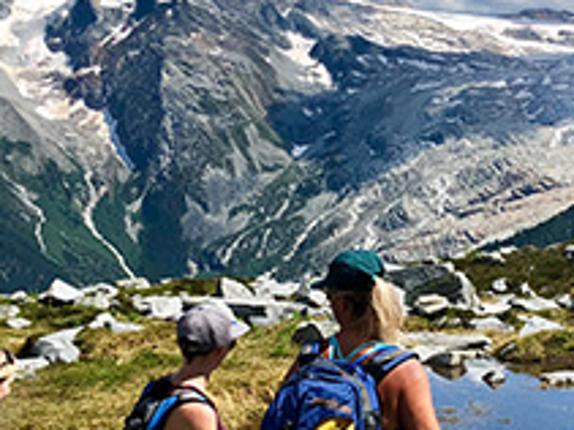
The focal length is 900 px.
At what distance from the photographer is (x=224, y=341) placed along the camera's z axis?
9748 millimetres

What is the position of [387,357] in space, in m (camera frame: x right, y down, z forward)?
(0.89, 1.26, 7.86)

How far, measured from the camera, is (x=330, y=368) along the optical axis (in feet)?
25.4

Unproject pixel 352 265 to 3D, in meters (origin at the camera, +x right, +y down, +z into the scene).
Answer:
(0.61, 0.46, 8.18)

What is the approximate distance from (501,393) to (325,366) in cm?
3077

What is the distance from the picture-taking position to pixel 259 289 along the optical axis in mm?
79629

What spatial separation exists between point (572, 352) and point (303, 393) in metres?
38.1

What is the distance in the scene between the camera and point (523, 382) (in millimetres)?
38723

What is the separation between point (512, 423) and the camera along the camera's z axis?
3148cm

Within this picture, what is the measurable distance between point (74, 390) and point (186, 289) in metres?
40.5

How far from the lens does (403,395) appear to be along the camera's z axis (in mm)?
7759

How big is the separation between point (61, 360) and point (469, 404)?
2178 cm

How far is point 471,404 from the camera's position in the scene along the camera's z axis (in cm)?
3511

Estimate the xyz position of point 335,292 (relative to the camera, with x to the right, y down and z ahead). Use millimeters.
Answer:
(463, 712, 8211)

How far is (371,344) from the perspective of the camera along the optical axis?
817 cm

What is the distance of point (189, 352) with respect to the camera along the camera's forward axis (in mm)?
9821

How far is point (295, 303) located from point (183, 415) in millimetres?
60674
